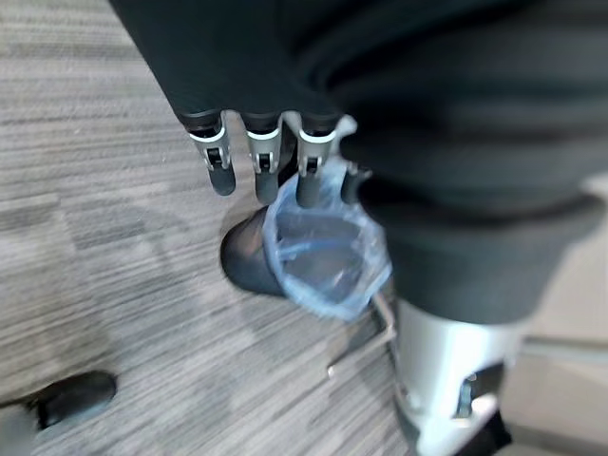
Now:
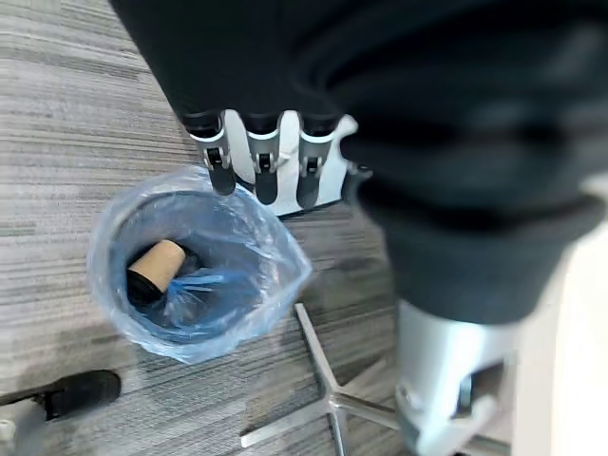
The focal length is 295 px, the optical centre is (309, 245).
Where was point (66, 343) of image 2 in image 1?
[215, 315]
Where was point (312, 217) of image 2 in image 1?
hidden
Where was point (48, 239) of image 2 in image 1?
[179, 233]
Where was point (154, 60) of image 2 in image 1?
on the gripper
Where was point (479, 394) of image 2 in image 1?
on the gripper
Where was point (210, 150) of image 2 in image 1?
on the gripper
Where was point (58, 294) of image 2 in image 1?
[199, 277]
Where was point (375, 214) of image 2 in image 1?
on the gripper
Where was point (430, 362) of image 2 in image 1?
on the gripper
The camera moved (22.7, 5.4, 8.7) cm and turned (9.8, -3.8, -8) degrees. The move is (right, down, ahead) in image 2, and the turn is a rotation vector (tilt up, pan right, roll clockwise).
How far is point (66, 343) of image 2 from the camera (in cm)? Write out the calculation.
Match in image 1: (215, 315)
Lens distortion: small
Corrected for the turn = (215, 315) rotated by (-9.8, 3.8, 8) degrees = (219, 356)
Shift in x = 219 - 66 = 153 px
Pixels from centre = 219 - 309 = -90 px
Depth = (focal length · move right - pixels from centre · move ahead) / shift = (295 · 22.7 - (-90) · 8.7) / 153 = (6696.5 - (-783)) / 153 = 7479.5 / 153 = 48.9 cm
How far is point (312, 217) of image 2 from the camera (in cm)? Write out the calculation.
Match in image 1: hidden, so can't triangulate
Depth by eye ≈ 73.9 cm
